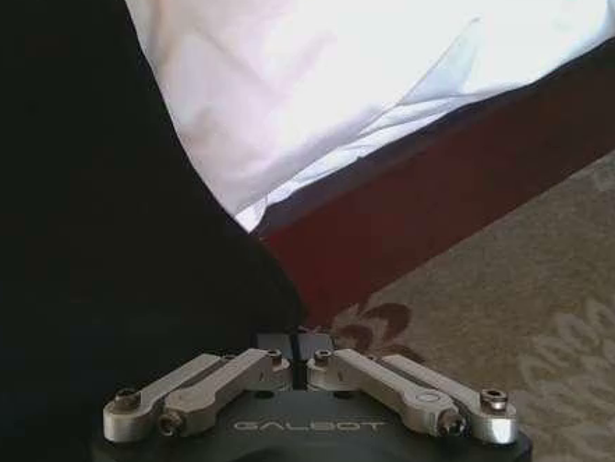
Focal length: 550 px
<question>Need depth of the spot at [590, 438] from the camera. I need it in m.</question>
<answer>0.664 meters</answer>
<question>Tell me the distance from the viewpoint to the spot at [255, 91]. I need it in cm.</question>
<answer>30.5 centimeters</answer>
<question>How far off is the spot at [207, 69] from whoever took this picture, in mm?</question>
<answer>298 millimeters</answer>
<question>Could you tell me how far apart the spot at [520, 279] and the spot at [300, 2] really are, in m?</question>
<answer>0.586 meters</answer>
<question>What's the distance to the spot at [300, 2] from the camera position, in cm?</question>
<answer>30.3 centimeters</answer>
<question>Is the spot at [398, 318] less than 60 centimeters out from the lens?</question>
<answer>no</answer>
